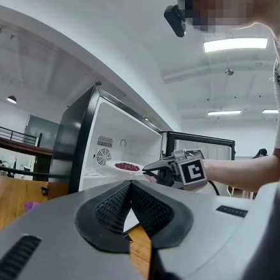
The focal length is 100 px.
The estimated depth of the surface at x=154, y=110 from the camera is 217 cm.
Straight-line distance, the surface at x=197, y=95 to the surface at x=130, y=70: 283 cm.
The depth at the surface at x=130, y=70 is 146 cm.
The distance from the camera to the surface at x=83, y=150 comes out to 18 cm.
Behind the surface at x=113, y=134, at a greater camera distance, sits the surface at x=197, y=95, by 261 cm.
The surface at x=181, y=112 has a depth from the camera of 410 cm.
